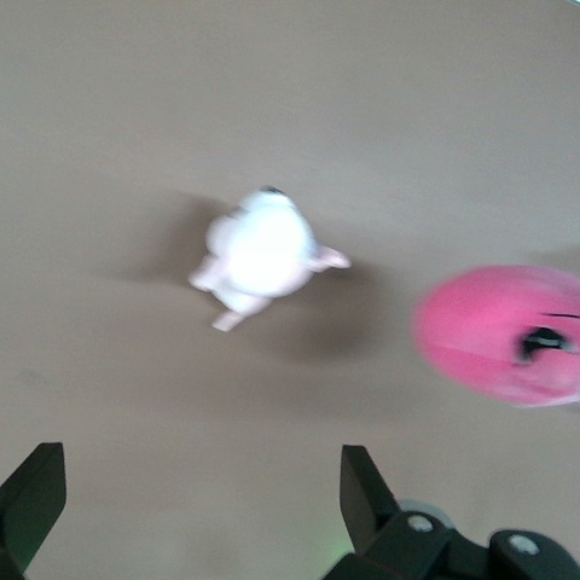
fingertips to the pink toy at (x=520, y=332) (cm): 36
